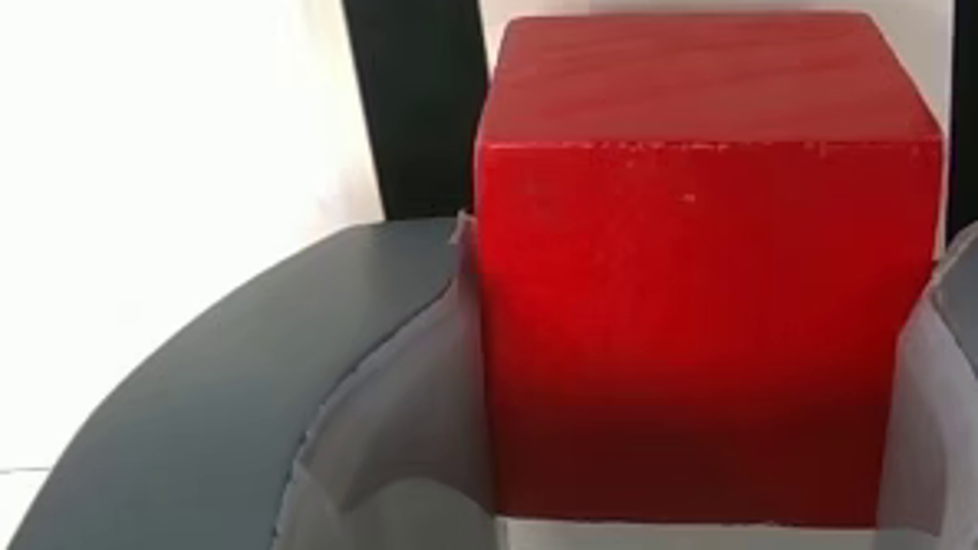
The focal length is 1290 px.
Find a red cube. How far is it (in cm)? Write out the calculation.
Pixel: (706, 186)
Opposite edges: (479, 270), (930, 270)
Apparent size = 930 − 479 = 451 px
Actual size ≈ 3.8 cm
Depth = focal length × actual size / apparent size = 1290 × 3.8 / 451 = 10.9 cm
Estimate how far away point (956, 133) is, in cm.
17.6
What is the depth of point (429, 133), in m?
0.180
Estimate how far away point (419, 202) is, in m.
0.185
